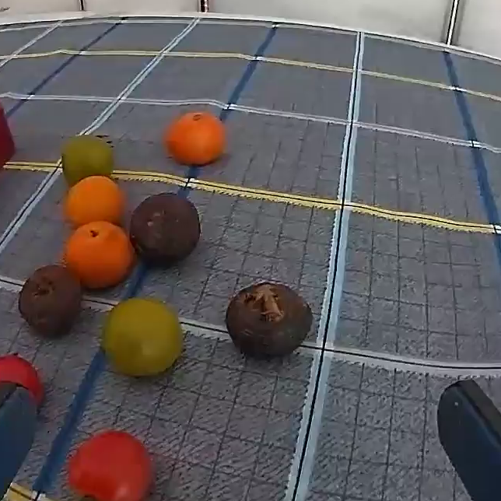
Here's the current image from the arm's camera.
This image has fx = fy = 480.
The green round fruit at (143, 341) wider than 69 millimetres?
Answer:
Nope
To be placed on the green round fruit at (143, 341), does the red fruit at (113, 471) have to go down or up in the frame?
Answer:
Up
Should the green round fruit at (143, 341) be slid right or left to be centred horizontally, assuming the camera doesn't move?
Answer:
Right
